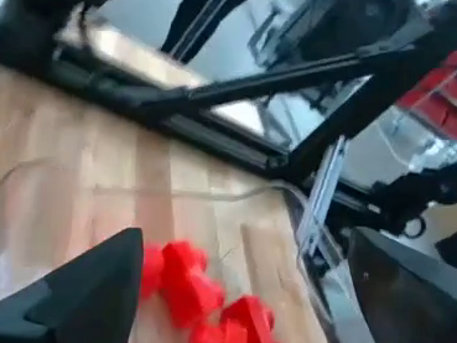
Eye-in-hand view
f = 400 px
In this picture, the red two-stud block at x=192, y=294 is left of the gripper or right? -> left
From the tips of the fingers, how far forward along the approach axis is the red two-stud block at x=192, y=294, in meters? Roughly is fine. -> roughly 0.16 meters
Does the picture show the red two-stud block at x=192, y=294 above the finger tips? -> no
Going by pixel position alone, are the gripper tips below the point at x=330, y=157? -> yes
